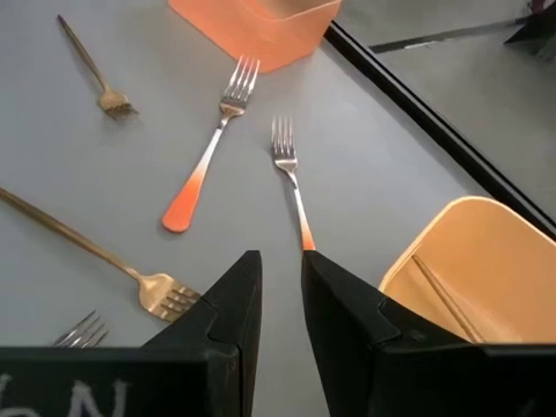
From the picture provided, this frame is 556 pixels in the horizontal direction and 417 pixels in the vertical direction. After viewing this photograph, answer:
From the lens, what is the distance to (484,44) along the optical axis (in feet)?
8.002

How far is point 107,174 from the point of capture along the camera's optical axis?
0.955ft

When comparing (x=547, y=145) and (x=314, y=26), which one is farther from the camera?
(x=547, y=145)

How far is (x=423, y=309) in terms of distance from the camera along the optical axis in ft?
0.915

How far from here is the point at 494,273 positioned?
0.279 metres

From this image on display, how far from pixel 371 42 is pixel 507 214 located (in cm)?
216.3

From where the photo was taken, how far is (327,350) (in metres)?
0.085

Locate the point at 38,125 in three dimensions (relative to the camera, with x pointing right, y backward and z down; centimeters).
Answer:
(-20.1, -30.1, -7.0)

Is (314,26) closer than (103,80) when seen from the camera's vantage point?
No

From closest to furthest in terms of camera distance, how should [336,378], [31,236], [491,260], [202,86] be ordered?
[336,378]
[31,236]
[491,260]
[202,86]

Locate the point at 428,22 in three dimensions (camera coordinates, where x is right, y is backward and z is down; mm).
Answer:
(954, -2439, -1188)

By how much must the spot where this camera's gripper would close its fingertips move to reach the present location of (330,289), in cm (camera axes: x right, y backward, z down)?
(0.8, 2.8, 0.0)

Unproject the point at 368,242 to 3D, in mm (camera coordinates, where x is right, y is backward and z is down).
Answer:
(74, -315, 28)

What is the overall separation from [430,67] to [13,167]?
89.63 inches

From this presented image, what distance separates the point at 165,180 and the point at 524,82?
8.550ft

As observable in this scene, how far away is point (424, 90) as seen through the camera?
200.6 cm

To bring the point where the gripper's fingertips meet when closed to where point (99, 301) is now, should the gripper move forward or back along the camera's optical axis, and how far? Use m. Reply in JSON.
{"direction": "forward", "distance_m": 0.127}

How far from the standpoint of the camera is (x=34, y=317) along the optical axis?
0.222m

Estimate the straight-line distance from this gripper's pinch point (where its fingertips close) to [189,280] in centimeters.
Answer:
16.7

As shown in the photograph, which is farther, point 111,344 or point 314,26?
point 314,26

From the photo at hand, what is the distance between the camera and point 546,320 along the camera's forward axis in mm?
270

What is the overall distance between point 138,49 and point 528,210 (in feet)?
1.358

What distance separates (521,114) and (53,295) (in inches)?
95.37

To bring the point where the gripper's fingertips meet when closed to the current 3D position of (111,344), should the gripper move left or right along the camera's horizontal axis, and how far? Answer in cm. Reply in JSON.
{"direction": "left", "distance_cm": 10.6}

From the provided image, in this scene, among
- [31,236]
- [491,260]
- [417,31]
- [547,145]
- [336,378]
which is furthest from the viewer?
[417,31]

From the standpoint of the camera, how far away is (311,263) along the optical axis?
0.097m

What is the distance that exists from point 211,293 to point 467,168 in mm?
378
